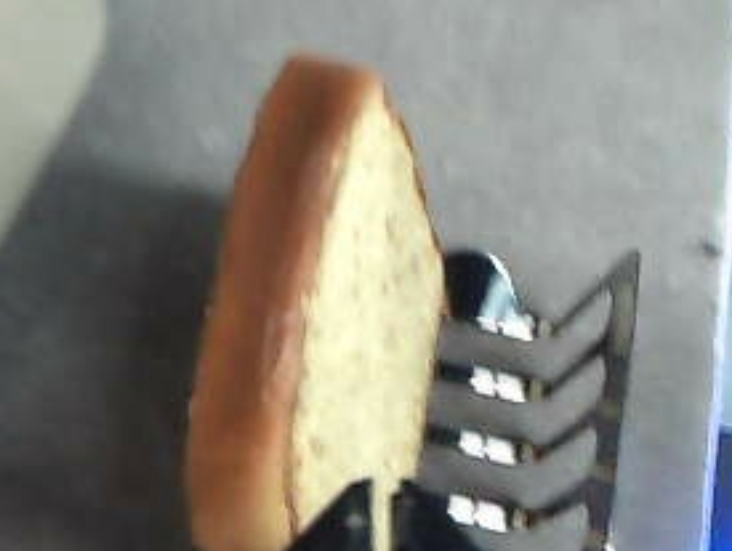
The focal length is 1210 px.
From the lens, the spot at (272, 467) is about 18.3 cm away.
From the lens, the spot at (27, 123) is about 33.1 cm away.
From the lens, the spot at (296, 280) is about 18.7 cm away.
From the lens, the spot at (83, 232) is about 36.1 cm away.
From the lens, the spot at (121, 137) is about 37.4 cm away.
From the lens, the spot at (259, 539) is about 18.7 cm away.
